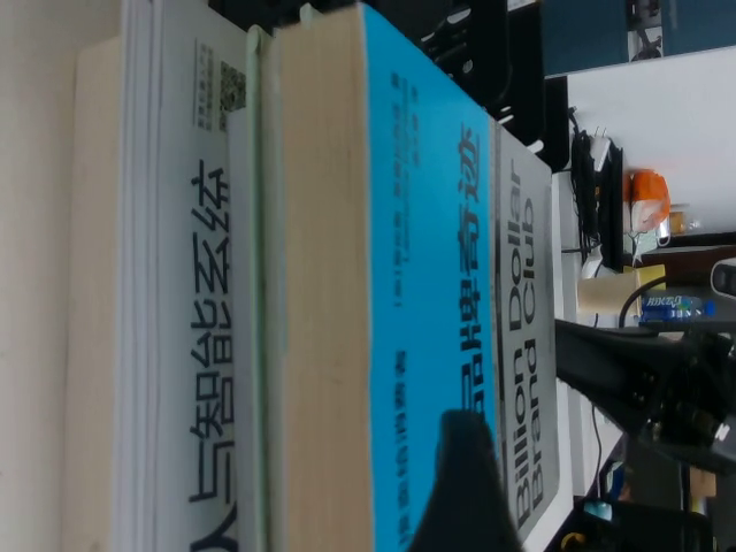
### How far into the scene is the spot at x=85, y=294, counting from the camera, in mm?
211 millimetres

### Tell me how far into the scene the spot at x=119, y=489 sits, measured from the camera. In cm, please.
18.4 centimetres

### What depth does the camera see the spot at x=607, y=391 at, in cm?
37.1 centimetres

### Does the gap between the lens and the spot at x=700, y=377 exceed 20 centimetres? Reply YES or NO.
YES

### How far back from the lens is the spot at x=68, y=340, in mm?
215 millimetres

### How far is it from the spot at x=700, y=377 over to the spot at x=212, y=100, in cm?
28.1 centimetres

